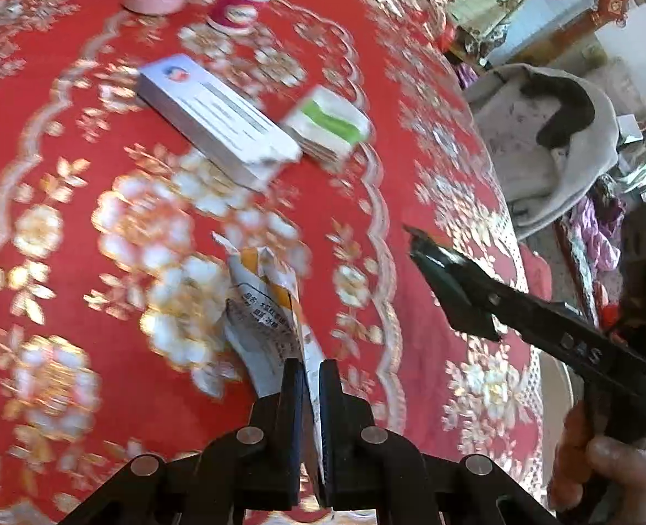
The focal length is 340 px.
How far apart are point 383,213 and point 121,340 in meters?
0.22

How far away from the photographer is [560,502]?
121 millimetres

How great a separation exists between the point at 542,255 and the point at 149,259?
2748 mm

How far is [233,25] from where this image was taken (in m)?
0.27

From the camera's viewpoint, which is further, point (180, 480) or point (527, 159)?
point (527, 159)

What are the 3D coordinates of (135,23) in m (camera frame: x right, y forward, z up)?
(-0.170, 0.224, 0.231)

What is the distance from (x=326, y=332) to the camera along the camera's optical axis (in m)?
0.21

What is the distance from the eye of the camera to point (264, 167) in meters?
0.22

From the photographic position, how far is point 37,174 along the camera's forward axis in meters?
0.14

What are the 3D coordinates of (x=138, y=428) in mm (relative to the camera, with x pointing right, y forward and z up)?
(-90, 133, -79)

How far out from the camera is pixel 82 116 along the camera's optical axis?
171mm

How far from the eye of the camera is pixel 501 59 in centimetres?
249.9

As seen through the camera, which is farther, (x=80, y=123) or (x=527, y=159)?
(x=527, y=159)

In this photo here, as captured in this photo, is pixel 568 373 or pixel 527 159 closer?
pixel 568 373

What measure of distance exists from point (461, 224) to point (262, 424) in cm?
32.7

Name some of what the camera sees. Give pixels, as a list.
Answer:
- red tablecloth (10, 271)

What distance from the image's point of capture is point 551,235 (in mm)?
2198

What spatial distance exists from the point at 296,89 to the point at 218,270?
7.84 inches
